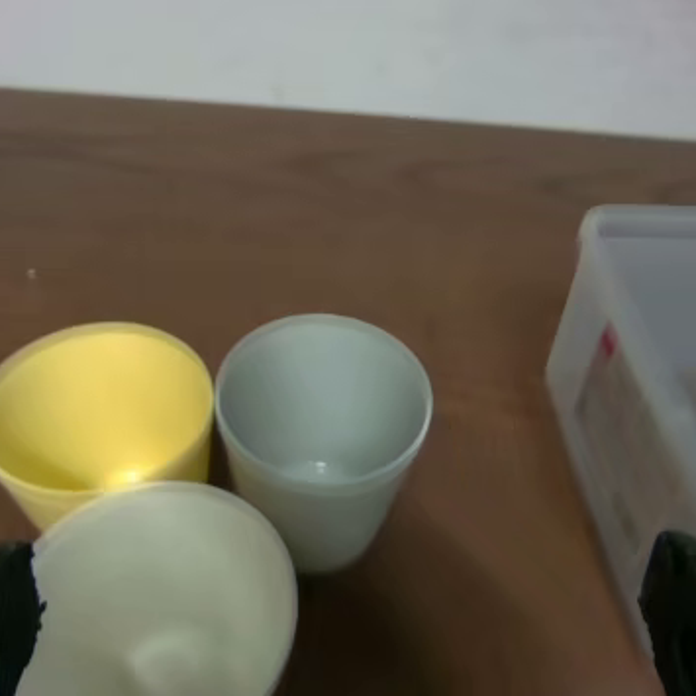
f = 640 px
Should the hand be moved left or right to match up with the yellow cup at pixel x=95, y=402?
A) left
B) right
Answer: A) left
What's the remaining forward stroke to the white cup at pixel x=320, y=389?
A) 16.2cm
B) 8.9cm
Answer: A) 16.2cm
Ignoring left-right and up-down, how far ahead of the fingers along the gripper's axis is the yellow cup at pixel x=95, y=402?
A) 14.5cm
B) 9.9cm
Answer: A) 14.5cm
sideways move needed to align with the white cup at pixel x=320, y=389?
Answer: left by 0.3cm
